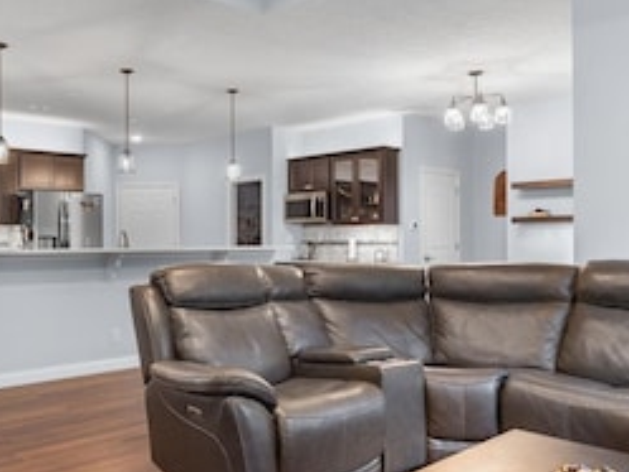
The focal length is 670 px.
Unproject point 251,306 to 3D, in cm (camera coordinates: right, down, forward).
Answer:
(-36, 38, 350)

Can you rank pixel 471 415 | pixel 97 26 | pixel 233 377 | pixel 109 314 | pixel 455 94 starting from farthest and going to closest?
pixel 455 94, pixel 109 314, pixel 97 26, pixel 471 415, pixel 233 377

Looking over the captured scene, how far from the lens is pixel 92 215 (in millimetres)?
8487

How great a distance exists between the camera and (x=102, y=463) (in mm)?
3312

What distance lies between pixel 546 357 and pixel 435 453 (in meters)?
0.79

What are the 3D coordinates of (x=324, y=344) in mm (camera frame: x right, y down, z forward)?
(29, 588, 3603)

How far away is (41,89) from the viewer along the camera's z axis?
22.0 feet

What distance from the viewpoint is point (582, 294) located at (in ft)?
12.1

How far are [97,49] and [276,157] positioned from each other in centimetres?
391

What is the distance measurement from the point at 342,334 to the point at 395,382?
702mm

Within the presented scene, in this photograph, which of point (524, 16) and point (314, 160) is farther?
point (314, 160)

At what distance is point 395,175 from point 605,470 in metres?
6.49

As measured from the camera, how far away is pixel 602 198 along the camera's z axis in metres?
4.13

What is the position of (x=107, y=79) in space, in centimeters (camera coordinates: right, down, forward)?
(-205, -152, 631)

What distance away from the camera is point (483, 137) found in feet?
31.1

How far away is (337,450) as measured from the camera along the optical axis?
271 centimetres

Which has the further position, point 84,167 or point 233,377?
point 84,167

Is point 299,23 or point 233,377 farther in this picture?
point 299,23

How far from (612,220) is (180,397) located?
275 cm

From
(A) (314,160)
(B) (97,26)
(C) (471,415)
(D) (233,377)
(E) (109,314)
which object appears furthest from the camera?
(A) (314,160)

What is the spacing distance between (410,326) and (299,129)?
5.80 m

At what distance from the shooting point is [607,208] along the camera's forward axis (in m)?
4.11

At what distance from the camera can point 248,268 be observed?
11.7 ft
